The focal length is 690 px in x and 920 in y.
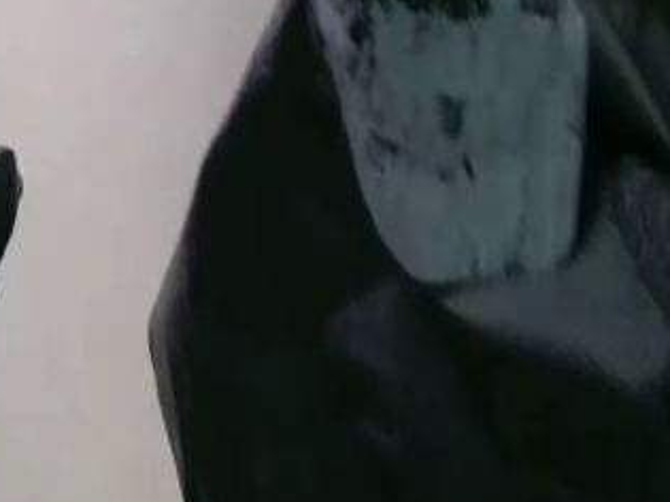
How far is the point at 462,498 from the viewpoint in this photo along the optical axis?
0.505 ft

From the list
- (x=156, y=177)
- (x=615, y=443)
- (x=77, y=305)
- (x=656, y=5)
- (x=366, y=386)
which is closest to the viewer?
(x=656, y=5)

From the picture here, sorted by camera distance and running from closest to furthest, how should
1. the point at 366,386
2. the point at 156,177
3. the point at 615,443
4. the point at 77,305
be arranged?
1. the point at 615,443
2. the point at 366,386
3. the point at 156,177
4. the point at 77,305

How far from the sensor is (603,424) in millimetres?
136

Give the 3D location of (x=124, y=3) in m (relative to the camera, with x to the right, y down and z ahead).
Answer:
(-0.074, -0.065, 0.231)

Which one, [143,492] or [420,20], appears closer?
[420,20]

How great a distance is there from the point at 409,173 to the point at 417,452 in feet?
0.164

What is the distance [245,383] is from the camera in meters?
0.181

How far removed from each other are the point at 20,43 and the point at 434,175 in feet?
0.696

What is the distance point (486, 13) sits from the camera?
0.115 meters

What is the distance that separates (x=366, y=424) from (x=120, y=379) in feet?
0.601

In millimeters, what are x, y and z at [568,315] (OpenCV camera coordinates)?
(41, 8, 130)

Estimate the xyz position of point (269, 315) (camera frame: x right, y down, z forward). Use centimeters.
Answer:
(-1.7, 1.2, 16.9)

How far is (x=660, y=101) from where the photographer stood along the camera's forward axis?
118 millimetres

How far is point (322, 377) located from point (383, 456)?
0.062ft

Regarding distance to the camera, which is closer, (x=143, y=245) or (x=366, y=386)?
(x=366, y=386)

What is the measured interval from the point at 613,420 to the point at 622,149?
0.129 feet

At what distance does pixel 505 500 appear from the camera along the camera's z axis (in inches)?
5.90

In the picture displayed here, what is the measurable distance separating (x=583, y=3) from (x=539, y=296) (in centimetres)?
4.0

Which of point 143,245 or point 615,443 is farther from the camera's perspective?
point 143,245

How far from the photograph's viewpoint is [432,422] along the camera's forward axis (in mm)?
152

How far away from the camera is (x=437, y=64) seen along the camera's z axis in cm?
12.2

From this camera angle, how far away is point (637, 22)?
0.115 meters
